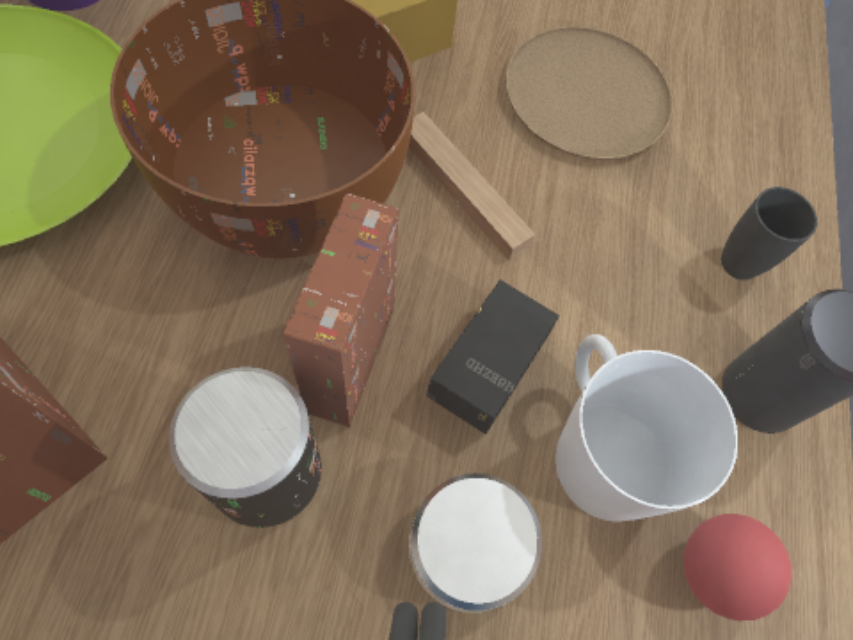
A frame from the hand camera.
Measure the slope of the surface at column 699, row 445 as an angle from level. Around 85°
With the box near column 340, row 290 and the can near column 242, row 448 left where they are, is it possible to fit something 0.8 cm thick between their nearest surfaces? Yes
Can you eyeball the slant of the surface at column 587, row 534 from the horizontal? Around 0°
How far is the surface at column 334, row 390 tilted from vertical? Around 0°
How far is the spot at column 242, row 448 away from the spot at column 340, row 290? Around 10.0 cm
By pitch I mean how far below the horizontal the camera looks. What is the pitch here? Around 65°
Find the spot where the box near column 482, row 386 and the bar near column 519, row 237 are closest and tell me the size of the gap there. Around 4.2 cm
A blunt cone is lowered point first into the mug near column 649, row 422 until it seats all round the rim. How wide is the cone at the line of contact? Around 9.7 cm
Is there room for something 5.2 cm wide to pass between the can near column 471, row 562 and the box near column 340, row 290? Yes
